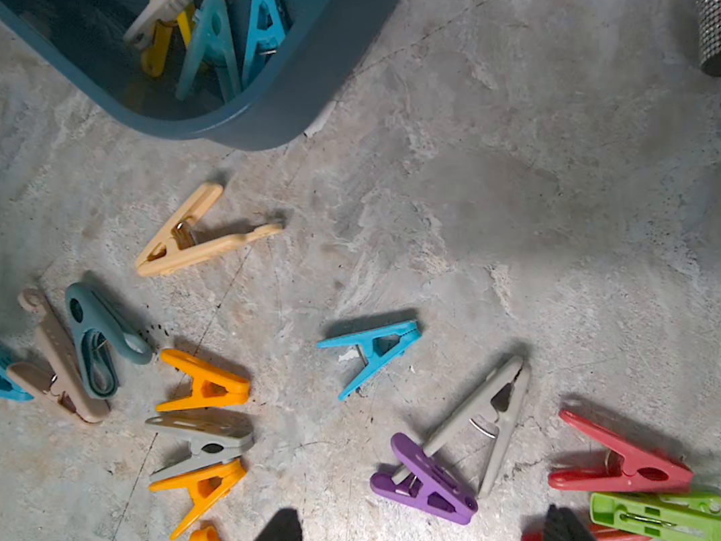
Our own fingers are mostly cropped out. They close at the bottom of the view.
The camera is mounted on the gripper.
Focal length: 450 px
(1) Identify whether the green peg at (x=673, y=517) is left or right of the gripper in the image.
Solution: Right.
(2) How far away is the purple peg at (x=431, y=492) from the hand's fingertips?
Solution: 11.3 centimetres.
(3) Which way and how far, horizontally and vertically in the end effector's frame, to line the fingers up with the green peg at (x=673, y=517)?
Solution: 10.4 centimetres right and 7.2 centimetres down.
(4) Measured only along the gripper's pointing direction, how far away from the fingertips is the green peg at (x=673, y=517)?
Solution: 5.9 centimetres.
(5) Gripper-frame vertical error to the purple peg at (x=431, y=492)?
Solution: 8.2 centimetres down.
